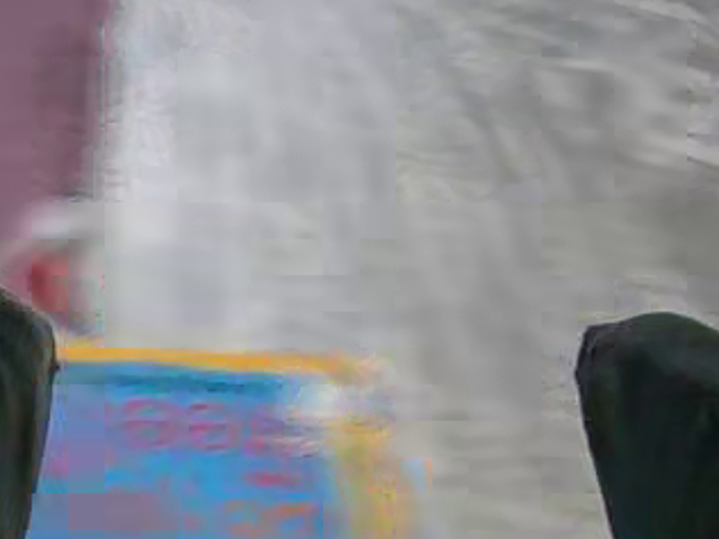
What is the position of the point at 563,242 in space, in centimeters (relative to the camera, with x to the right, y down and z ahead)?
(10.7, -1.4, 50.7)

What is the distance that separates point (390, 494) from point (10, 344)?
0.307 m

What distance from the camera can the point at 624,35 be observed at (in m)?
0.708

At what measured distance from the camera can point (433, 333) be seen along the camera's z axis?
0.445 meters

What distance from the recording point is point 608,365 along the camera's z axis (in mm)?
99

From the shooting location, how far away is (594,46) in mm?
689

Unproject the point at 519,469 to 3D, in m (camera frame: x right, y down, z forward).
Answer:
(0.065, 0.083, 0.387)

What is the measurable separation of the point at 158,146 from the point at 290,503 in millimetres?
279

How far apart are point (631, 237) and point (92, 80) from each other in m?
0.342

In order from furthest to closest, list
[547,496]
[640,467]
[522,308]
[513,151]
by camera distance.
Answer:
1. [513,151]
2. [522,308]
3. [547,496]
4. [640,467]

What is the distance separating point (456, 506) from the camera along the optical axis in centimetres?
37.0

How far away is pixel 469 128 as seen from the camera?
59.2 centimetres

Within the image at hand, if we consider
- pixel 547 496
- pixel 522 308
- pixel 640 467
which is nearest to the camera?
pixel 640 467

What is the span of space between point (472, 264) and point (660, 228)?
0.368 feet

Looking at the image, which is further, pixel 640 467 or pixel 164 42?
pixel 164 42

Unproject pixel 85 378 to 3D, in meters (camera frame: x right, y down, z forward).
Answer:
(-0.116, 0.046, 0.380)

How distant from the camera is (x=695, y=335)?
92 millimetres

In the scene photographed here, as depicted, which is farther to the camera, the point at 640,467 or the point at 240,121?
the point at 240,121

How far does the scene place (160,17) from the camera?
2.262ft

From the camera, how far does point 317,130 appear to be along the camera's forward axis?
0.579 m

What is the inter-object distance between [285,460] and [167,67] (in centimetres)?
35.6

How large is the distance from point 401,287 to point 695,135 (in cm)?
24.5

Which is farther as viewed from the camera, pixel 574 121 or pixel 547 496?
pixel 574 121
